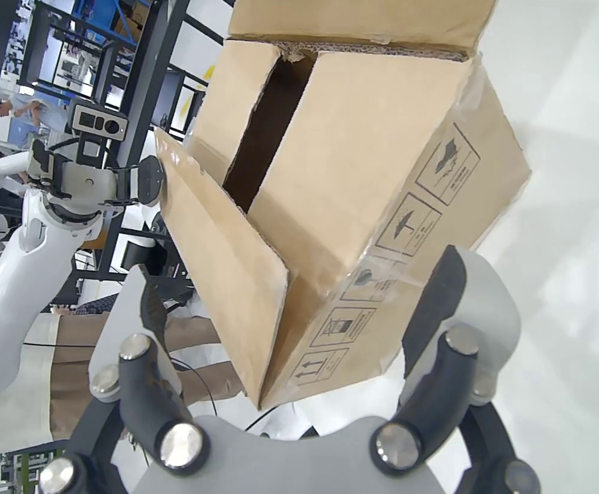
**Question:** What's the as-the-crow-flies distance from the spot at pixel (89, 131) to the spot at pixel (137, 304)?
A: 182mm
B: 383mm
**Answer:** B

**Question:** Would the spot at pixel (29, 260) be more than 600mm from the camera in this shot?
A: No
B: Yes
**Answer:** A

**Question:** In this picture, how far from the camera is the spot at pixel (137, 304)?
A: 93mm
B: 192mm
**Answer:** A

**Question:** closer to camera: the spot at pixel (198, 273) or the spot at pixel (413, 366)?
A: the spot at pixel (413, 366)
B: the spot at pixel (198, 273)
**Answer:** A

